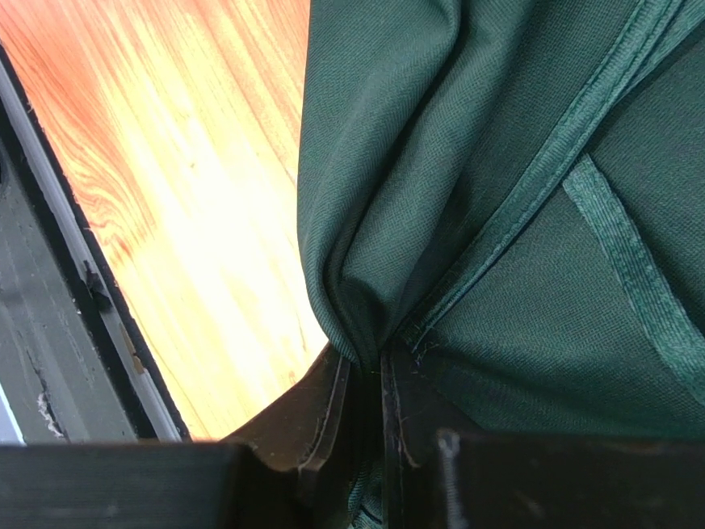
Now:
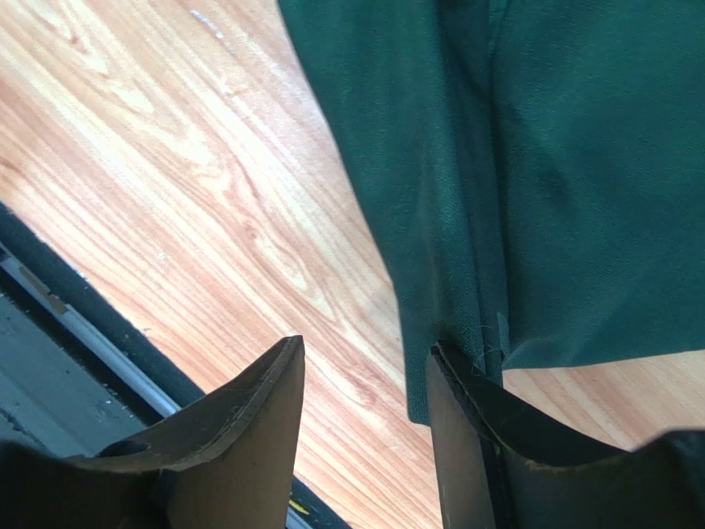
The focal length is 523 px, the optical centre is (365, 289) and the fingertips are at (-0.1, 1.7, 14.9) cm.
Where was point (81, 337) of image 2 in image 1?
[146, 402]
